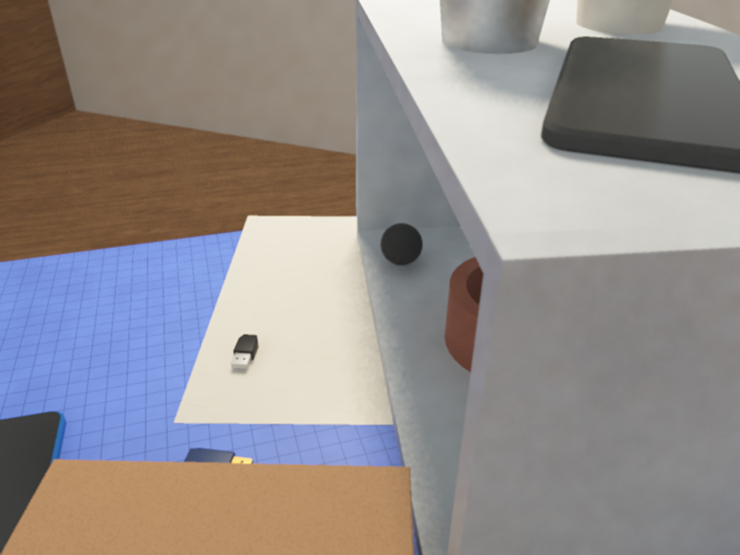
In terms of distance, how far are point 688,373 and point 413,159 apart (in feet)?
1.34

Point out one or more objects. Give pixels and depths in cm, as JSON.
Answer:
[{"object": "phone", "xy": [647, 104], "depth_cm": 24.2}, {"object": "USB stick", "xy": [244, 351], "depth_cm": 45.9}]

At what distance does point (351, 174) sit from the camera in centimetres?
283.2

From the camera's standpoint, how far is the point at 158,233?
236.0 centimetres

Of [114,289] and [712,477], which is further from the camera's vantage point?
[114,289]

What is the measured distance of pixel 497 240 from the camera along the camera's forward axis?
167 mm

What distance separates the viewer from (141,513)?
0.915 ft

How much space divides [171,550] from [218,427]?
14.6 cm

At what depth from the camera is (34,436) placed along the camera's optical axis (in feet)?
1.28

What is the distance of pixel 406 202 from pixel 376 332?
15.8 cm

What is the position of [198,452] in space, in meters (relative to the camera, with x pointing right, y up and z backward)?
(-0.105, -0.108, -0.379)

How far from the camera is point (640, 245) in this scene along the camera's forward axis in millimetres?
166

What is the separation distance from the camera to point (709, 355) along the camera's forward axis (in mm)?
187

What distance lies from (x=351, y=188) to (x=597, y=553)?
252.4 centimetres

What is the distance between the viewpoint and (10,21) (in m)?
3.06

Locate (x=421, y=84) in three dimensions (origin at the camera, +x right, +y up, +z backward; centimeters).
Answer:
(2.4, 9.1, -29.0)

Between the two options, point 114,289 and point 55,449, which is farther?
point 114,289
